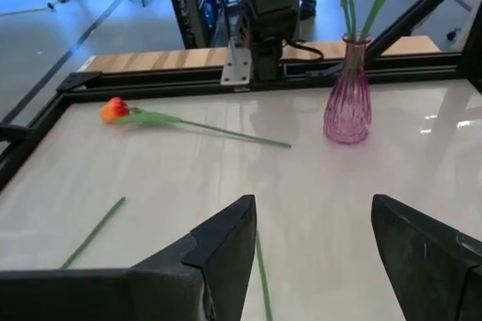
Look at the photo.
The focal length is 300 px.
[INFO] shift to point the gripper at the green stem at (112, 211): Left 225 mm, then down 131 mm
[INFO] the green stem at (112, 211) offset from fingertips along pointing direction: 222 mm
